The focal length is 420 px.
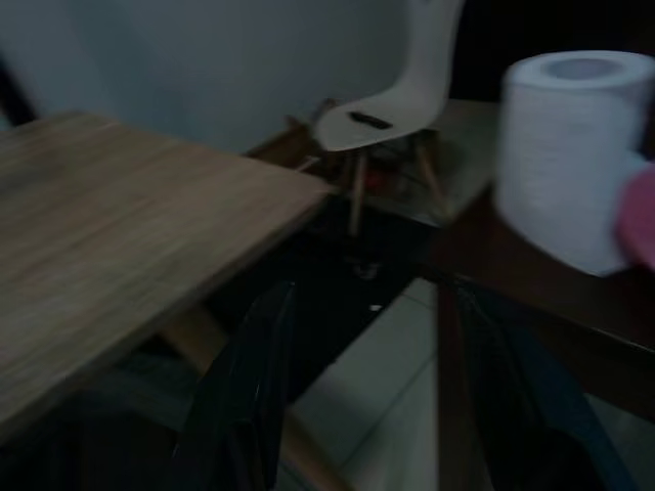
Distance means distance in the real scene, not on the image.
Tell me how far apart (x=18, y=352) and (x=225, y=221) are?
160mm

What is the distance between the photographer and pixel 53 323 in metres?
0.274

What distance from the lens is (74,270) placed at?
0.320m

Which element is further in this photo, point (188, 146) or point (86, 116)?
point (86, 116)

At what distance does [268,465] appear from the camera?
0.250ft

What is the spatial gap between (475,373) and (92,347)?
0.236 meters

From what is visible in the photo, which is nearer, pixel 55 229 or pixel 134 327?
pixel 134 327

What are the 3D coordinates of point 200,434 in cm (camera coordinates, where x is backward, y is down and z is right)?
(-6.5, 3.0, -2.0)

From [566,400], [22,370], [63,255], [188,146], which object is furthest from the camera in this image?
[188,146]

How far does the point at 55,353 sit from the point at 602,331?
0.312 metres

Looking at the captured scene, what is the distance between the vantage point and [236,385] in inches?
2.85

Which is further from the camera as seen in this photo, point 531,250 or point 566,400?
point 531,250

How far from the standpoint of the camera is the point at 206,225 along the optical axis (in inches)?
13.33

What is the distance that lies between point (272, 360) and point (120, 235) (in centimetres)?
32.0

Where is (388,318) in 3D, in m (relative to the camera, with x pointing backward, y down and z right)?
(-1.126, 0.210, 0.164)

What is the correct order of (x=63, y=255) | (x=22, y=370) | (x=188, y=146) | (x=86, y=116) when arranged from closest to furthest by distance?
1. (x=22, y=370)
2. (x=63, y=255)
3. (x=188, y=146)
4. (x=86, y=116)

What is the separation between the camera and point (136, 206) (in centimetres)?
39.3

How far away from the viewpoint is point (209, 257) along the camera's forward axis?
0.985 feet

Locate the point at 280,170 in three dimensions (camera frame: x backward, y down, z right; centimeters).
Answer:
(-39.5, -6.7, -4.4)

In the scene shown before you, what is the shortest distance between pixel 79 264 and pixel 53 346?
0.293ft

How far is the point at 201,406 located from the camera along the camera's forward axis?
0.070m

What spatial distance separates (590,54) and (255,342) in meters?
0.323

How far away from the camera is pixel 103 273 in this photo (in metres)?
0.310
